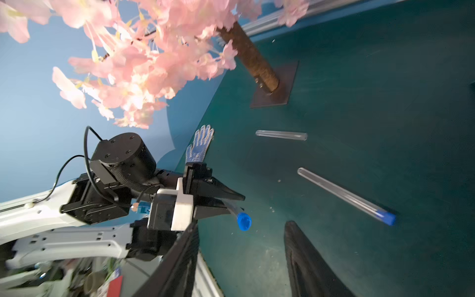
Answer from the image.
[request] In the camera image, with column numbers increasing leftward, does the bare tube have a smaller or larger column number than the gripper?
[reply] Smaller
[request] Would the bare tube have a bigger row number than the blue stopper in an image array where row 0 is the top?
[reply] No
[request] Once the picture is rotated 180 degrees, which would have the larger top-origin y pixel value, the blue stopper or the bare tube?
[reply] The bare tube
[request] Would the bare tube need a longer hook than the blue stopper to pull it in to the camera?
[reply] Yes
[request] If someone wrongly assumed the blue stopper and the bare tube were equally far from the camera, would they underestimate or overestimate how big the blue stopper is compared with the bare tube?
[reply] Overestimate
